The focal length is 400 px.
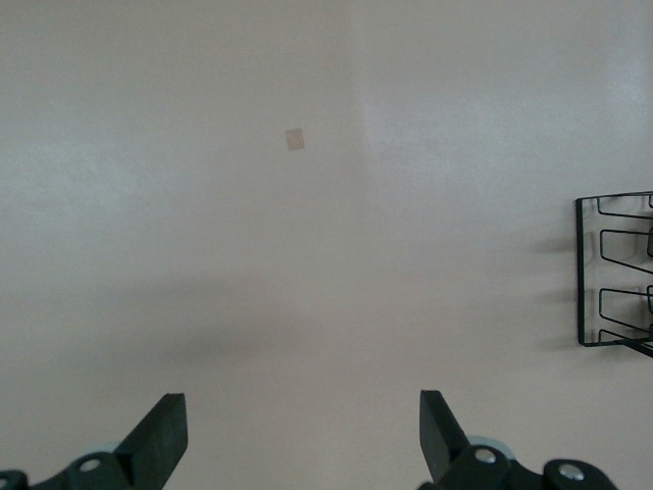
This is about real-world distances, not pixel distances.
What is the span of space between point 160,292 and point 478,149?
1.683ft

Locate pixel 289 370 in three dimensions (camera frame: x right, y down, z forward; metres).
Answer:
(-0.062, 0.184, 0.604)

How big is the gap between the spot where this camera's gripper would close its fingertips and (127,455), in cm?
7.0

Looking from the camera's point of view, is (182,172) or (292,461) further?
(292,461)

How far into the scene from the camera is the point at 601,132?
567mm

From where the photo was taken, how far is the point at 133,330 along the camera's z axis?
59.7 centimetres

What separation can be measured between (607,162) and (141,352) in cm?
75.0

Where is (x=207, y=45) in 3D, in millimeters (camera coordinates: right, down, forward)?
(-172, -287, 553)

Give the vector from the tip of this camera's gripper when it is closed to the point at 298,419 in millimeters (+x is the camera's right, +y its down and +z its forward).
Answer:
(-38, 202, 449)

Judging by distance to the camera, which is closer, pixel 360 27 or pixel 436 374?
pixel 360 27

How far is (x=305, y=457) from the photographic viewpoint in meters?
0.620

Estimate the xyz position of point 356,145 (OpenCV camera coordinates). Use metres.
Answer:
(0.039, -0.149, 0.569)

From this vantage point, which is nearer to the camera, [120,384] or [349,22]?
[349,22]

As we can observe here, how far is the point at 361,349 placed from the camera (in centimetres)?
60.1

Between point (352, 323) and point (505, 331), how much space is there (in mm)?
234

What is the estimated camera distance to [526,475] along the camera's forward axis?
10.3cm

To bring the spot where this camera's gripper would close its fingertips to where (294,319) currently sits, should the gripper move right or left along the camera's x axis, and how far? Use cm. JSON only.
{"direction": "left", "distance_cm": 4.3}

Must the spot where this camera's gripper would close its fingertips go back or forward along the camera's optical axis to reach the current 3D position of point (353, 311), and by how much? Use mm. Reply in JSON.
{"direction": "forward", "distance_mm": 431}

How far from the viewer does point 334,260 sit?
1.924 ft

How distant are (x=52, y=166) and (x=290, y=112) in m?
0.355

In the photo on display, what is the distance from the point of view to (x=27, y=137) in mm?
566

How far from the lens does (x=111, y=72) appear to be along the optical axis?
55.7cm

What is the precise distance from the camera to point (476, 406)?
61.1cm

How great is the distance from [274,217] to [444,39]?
1.144ft

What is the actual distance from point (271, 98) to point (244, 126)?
5.5cm
